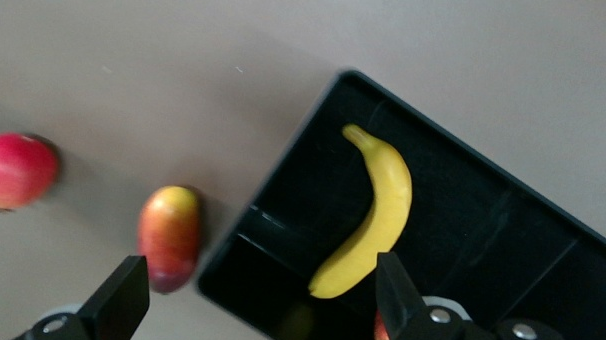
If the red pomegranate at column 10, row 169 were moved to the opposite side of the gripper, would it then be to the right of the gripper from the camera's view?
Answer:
yes
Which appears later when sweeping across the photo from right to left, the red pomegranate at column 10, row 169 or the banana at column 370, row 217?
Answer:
the red pomegranate
